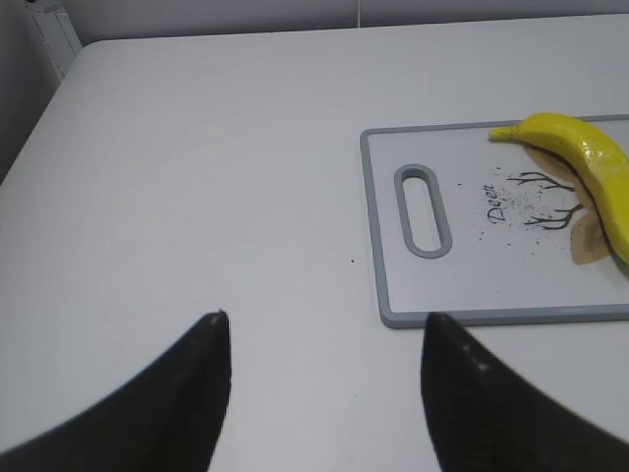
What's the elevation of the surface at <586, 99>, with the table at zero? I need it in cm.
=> 0.0
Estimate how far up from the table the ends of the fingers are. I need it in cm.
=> 22.1
